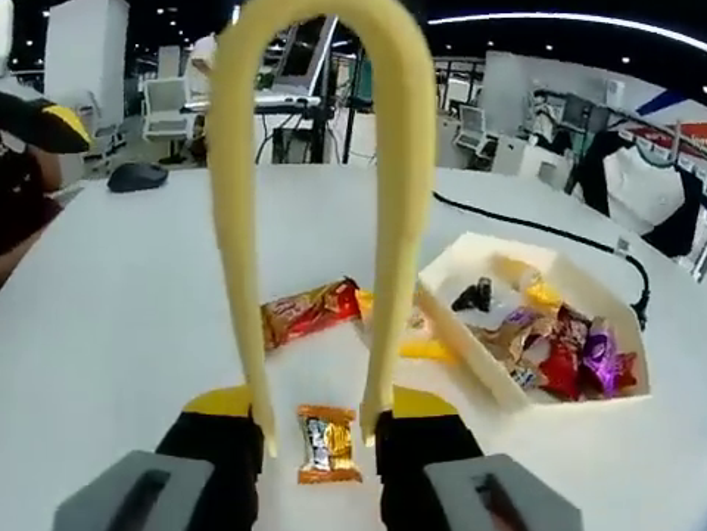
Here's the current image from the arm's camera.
Q1. Check which of pixel x=349, y=158 and pixel x=67, y=275 is farther from the camera.
A1. Pixel x=349, y=158.

Q2. From this vantage point, how far off is pixel x=447, y=95 (cm)?
A2. 491.4 cm.

Q3. For pixel x=511, y=345 and pixel x=95, y=136, whose distance to the camera is larger?
A3. Pixel x=95, y=136.

